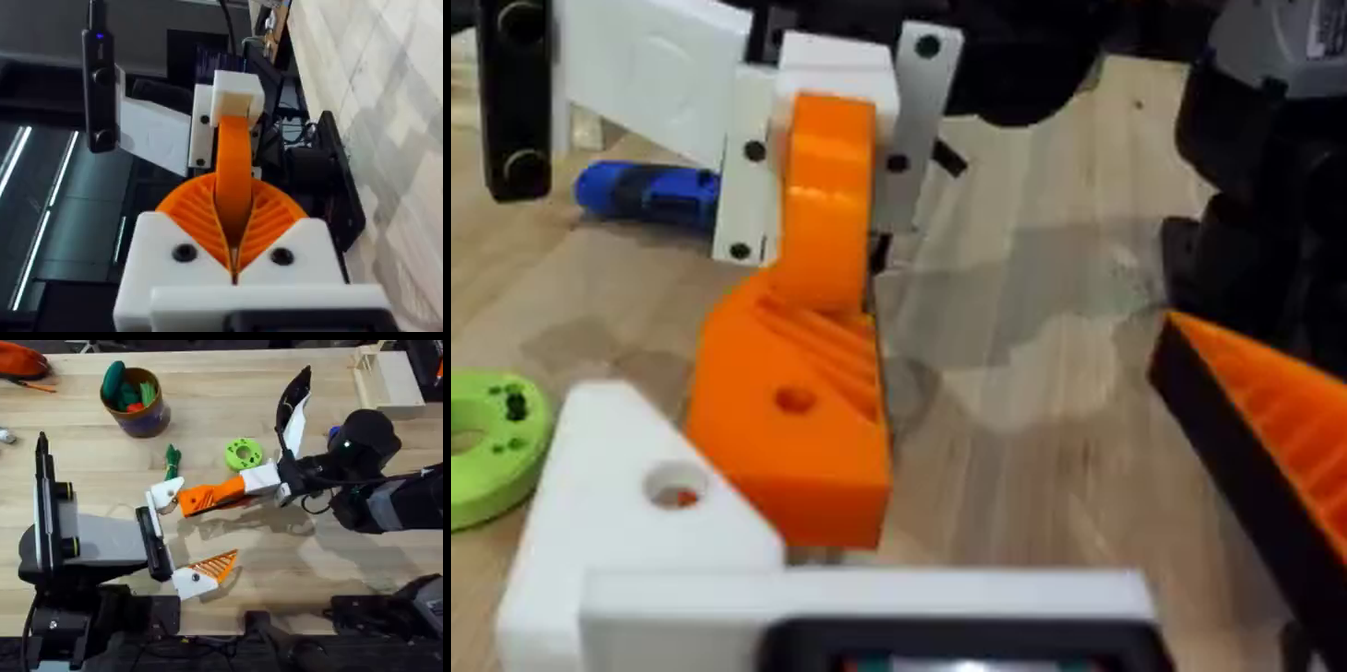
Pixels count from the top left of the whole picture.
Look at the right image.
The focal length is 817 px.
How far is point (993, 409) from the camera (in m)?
0.415
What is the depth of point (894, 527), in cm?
35.3
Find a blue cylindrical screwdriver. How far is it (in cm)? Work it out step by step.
Location: (647, 194)
Edges: (641, 220), (650, 165)
Apparent size = sqrt((650 - 641)^2 + (220 - 165)^2) = 56 px
Physical size ≈ 3.8 cm
Depth = focal length * physical size / apparent size = 817 * 3.8 / 56 = 55.4 cm
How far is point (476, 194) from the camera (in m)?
0.593
